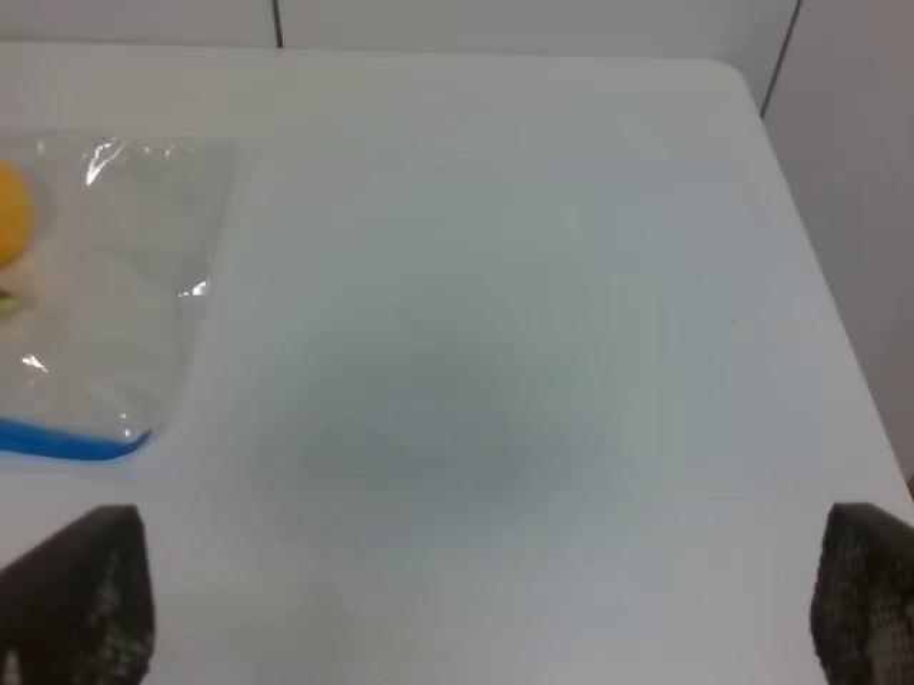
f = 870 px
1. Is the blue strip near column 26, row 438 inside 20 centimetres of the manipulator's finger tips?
No.
